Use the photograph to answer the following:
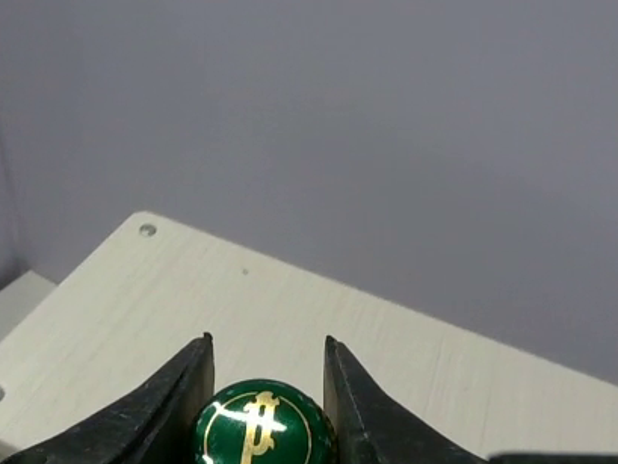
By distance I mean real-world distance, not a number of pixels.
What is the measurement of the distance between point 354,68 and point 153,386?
1.308 ft

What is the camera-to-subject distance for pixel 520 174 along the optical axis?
0.451 metres

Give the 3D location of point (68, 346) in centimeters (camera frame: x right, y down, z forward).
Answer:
(-13.5, 6.4, 32.4)

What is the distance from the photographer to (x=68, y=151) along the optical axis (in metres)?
0.673

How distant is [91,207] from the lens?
0.706m

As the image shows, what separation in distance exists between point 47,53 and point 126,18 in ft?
0.399

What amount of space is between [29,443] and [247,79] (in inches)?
13.53

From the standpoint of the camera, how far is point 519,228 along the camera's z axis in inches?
18.64

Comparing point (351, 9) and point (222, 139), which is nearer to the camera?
point (351, 9)

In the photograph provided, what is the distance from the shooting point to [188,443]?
0.096 m

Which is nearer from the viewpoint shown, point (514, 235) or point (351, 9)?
point (351, 9)

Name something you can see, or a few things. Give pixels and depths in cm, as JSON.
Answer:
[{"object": "green bottle", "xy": [263, 451], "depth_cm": 9.9}, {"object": "back wall", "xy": [398, 100], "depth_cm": 46.5}]

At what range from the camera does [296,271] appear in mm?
405

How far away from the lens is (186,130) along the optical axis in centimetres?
57.7

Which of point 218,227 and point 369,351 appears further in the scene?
point 218,227

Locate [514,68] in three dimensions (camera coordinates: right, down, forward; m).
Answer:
(0.139, -0.110, 0.416)

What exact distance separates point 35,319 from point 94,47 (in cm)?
33.5

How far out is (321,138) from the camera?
1.683 ft
